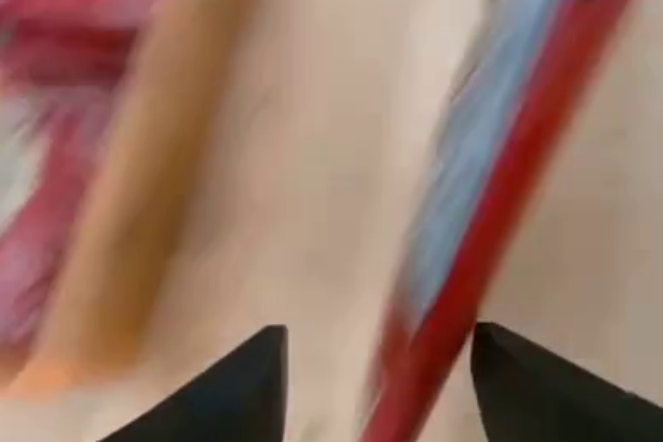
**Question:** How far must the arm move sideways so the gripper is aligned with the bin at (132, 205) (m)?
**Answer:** For the bin at (132, 205): 0.081m to the left.

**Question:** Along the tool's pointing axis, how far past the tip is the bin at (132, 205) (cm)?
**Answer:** Approximately 9.3cm.

